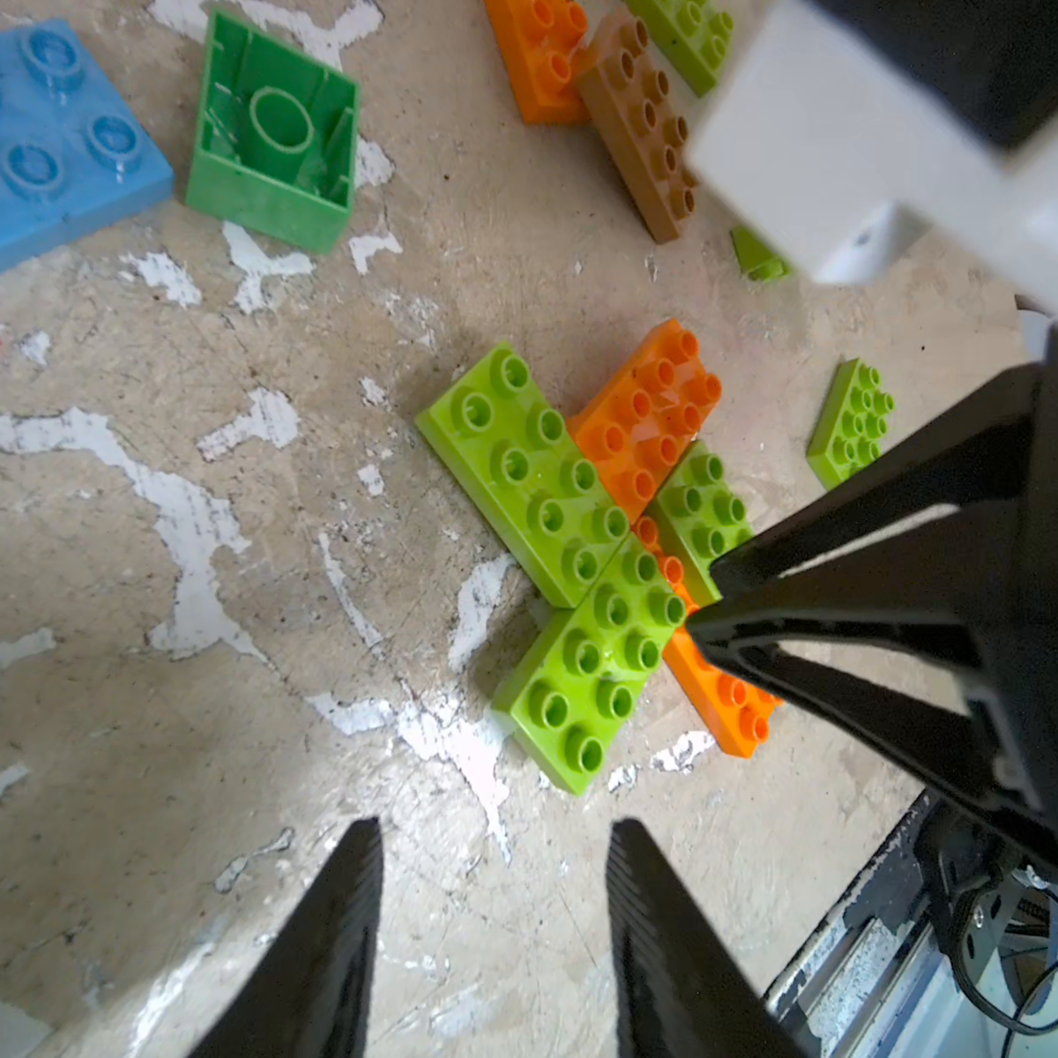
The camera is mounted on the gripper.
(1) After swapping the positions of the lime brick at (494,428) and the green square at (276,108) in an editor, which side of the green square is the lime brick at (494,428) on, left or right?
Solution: left
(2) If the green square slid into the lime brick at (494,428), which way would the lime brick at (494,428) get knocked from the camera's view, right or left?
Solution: right
